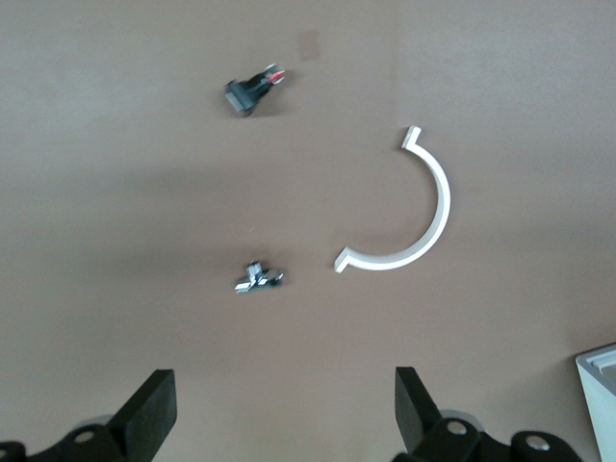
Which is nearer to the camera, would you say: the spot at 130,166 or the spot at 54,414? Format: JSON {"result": "spot at 130,166"}
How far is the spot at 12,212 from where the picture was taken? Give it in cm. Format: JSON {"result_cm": 47.0}
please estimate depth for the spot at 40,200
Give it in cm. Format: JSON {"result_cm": 46.4}
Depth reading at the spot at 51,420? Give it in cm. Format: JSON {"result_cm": 56.9}
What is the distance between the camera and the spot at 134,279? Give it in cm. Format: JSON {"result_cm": 49.6}
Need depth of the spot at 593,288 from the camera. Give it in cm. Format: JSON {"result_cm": 49.0}
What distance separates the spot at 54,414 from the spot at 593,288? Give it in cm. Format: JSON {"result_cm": 79.8}
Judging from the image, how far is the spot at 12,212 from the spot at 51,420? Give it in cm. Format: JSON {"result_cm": 33.0}
